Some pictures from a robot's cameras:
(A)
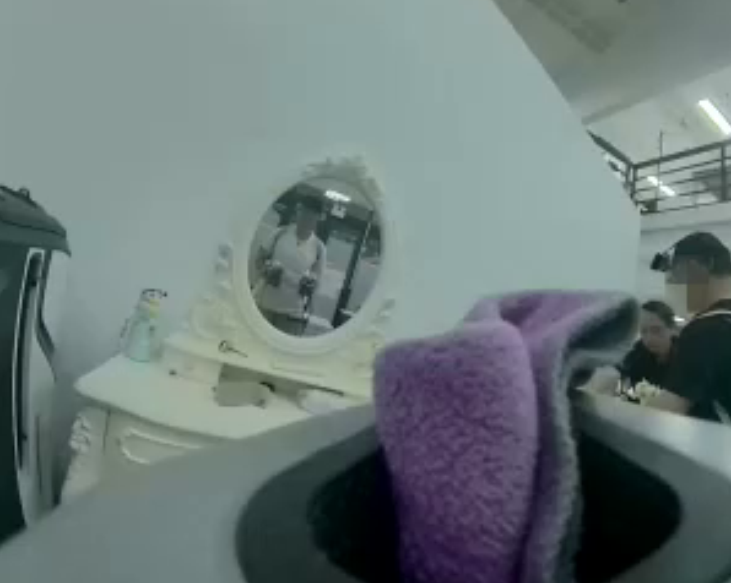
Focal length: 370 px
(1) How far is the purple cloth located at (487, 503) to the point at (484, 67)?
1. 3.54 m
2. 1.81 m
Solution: 2
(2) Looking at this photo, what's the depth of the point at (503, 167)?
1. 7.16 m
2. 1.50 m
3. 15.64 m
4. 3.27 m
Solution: 2
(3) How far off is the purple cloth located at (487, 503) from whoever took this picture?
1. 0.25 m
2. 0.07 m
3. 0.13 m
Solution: 2
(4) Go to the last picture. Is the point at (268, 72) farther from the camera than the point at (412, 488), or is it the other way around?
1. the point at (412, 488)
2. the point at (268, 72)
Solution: 2
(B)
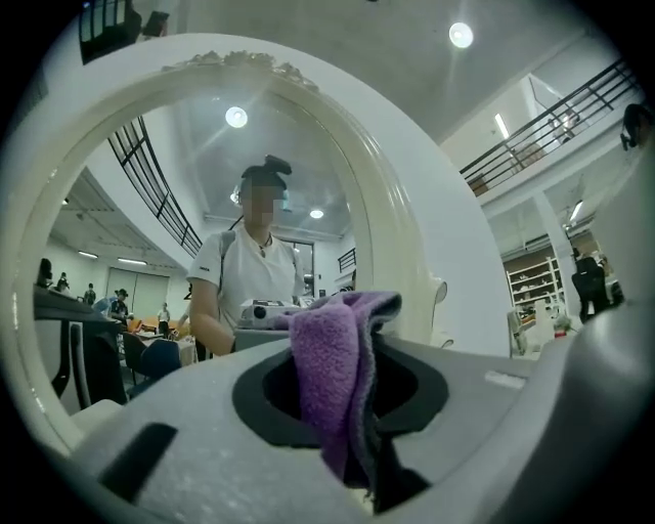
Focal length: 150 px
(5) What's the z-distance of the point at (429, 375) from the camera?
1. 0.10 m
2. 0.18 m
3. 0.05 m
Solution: 3
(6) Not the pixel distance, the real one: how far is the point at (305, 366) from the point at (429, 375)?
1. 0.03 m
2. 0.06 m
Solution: 2
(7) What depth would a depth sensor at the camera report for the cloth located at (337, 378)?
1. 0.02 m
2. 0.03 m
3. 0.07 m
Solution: 3
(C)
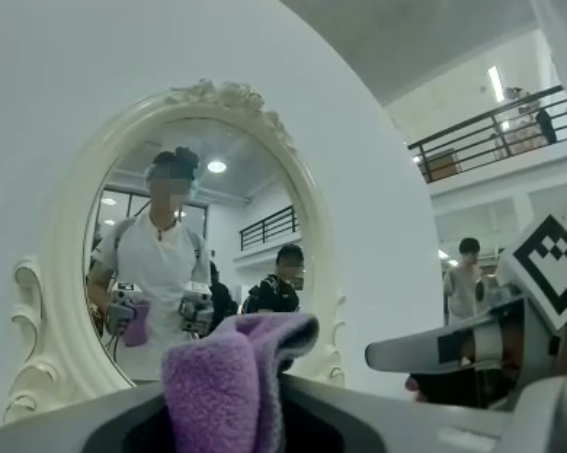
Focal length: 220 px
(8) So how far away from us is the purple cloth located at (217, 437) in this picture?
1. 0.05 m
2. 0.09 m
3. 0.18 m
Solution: 1
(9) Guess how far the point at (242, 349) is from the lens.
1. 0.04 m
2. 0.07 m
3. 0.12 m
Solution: 2
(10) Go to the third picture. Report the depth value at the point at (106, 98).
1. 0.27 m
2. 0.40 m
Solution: 1
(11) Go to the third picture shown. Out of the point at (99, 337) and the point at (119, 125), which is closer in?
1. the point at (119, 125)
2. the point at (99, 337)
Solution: 2
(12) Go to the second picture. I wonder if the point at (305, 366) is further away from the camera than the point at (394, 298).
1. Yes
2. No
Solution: 2
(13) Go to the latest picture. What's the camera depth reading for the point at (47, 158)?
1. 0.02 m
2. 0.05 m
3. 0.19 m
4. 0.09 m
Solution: 3
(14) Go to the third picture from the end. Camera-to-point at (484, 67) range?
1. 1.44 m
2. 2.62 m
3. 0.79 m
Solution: 1
